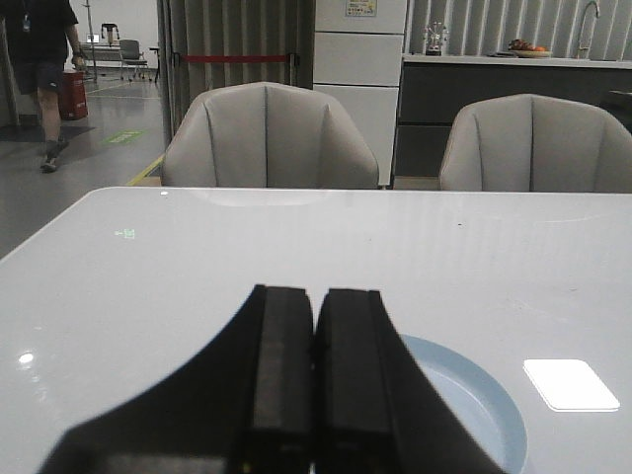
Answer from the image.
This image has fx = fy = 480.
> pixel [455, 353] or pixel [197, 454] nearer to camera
pixel [197, 454]
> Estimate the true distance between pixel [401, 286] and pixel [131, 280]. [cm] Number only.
30.8
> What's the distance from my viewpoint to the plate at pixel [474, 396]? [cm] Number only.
38.9
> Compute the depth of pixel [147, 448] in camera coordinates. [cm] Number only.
6.1
